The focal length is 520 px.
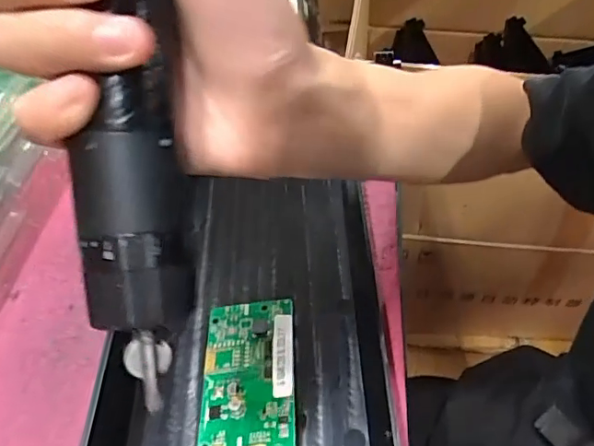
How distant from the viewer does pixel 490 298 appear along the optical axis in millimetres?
778

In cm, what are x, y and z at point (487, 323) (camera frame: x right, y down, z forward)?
(31.6, 16.8, 83.2)

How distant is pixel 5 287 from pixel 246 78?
25.7cm

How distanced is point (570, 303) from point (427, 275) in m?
0.233

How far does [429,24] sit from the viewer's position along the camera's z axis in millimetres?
981

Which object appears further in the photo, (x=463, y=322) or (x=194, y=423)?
(x=463, y=322)

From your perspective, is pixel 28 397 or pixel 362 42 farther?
pixel 362 42

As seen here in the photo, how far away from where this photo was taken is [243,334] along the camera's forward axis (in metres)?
0.313

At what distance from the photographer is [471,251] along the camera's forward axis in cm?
69.2

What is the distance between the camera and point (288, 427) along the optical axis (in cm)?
27.5

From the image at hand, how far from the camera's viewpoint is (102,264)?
0.575 feet

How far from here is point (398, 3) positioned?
95.5 centimetres

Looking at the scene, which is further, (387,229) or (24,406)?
(387,229)

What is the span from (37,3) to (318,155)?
10.4cm

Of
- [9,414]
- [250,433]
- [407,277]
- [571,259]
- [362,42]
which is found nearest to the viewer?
[250,433]

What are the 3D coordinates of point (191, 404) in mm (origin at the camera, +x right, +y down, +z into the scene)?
(-54, 96, 297)

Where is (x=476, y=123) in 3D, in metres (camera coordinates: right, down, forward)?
(0.105, -0.058, 0.293)

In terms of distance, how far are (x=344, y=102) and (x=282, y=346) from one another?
0.152 meters

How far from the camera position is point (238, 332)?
0.315 m

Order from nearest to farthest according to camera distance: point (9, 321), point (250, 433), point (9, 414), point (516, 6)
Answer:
point (250, 433) → point (9, 414) → point (9, 321) → point (516, 6)

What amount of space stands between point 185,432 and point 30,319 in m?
0.129

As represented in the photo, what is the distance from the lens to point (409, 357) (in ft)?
2.964

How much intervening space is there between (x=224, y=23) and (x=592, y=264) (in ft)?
2.200
